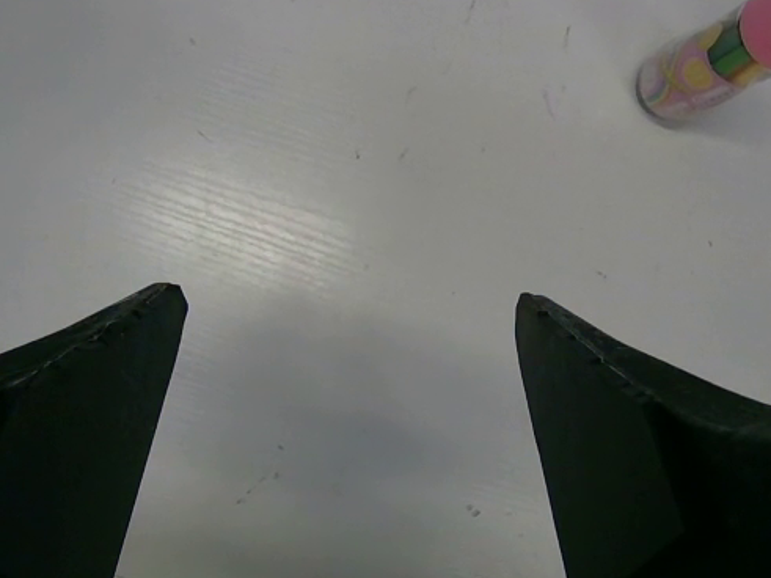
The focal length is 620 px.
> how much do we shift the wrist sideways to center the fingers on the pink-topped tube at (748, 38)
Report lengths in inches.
Right: 7.4 inches.
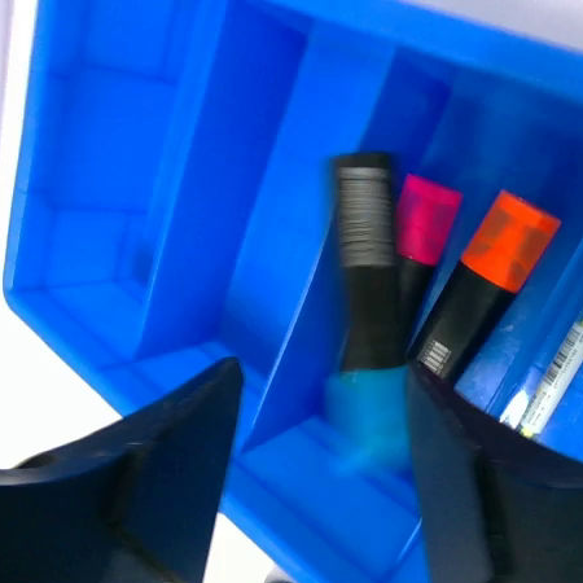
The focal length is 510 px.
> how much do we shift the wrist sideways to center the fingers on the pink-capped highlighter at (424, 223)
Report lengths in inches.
Right: 1.6 inches.
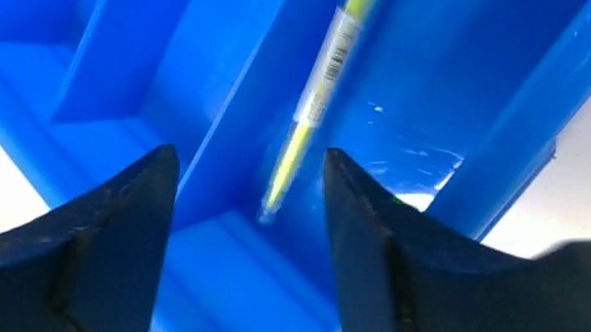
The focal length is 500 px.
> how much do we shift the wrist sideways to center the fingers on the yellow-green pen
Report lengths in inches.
Right: 1.4 inches.
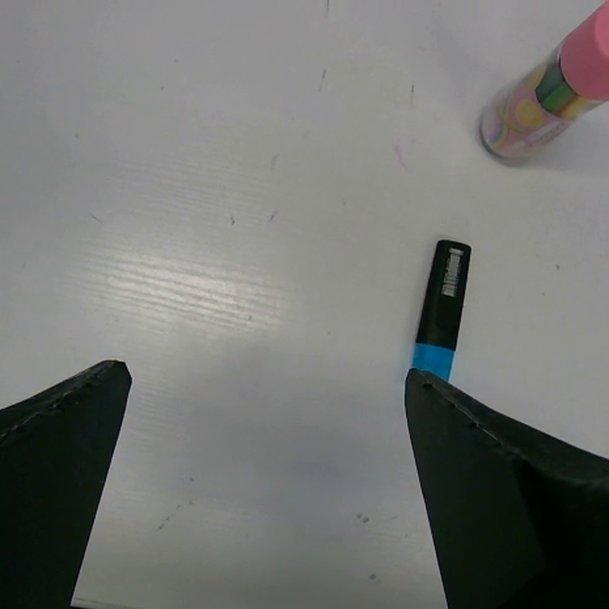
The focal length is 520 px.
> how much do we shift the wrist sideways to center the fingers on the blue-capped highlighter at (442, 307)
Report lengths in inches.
Right: 4.3 inches.
